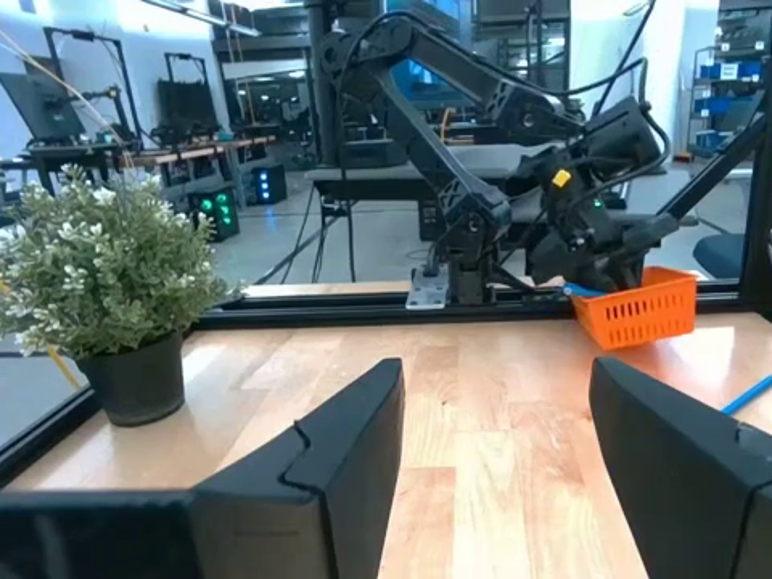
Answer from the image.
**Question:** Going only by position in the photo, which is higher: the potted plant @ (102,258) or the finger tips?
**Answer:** the potted plant @ (102,258)

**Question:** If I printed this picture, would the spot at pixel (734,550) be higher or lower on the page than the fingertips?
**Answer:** lower

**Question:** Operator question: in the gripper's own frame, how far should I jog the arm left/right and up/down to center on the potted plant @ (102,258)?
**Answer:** 27.4 cm to the left, then 5.1 cm down

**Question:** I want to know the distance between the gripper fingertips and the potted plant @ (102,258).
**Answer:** 39.0 cm

